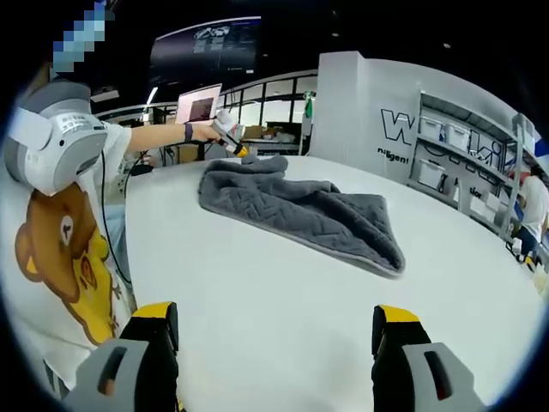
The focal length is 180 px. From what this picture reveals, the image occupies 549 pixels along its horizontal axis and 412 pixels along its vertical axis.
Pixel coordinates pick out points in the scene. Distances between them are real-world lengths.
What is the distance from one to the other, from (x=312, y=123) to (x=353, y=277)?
3.00 meters

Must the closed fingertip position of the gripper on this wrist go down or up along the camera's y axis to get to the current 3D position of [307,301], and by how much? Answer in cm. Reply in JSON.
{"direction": "down", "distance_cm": 2.3}

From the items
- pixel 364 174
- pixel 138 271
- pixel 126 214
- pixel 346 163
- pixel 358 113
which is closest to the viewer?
pixel 138 271

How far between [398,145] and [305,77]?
2521 millimetres

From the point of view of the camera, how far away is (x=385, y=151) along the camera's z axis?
7.635 feet

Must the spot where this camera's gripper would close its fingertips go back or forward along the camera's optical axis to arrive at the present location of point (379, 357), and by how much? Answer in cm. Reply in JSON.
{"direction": "back", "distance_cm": 7.5}

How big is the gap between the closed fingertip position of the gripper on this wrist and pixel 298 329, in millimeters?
38

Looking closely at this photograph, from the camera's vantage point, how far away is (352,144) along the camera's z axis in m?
2.55

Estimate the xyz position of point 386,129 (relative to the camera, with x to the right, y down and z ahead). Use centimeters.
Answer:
(173.8, -142.1, 218.7)

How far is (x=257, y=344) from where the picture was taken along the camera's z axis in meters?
0.12

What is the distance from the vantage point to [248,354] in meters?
0.11

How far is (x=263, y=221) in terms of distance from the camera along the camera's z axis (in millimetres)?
269

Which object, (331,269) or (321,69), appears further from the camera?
(321,69)

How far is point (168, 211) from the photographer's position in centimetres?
29.7

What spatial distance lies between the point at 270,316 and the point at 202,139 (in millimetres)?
576

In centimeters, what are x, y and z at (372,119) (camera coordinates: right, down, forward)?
(155.5, -160.2, 227.0)

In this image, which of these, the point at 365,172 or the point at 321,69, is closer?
the point at 365,172

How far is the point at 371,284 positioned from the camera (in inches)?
7.15

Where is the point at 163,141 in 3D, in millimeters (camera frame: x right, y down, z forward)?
(-340, -238, 433)

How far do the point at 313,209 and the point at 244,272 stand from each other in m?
0.19

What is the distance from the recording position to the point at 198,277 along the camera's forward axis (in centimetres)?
17.2

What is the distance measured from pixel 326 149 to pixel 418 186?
168.6cm

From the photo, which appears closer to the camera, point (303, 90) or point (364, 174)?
point (364, 174)

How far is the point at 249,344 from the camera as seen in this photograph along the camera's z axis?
114mm

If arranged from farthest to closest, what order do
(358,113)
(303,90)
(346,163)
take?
1. (303,90)
2. (346,163)
3. (358,113)

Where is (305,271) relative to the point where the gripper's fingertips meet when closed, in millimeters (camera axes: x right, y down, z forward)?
(23, 4, 71)

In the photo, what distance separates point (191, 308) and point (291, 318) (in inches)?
3.52
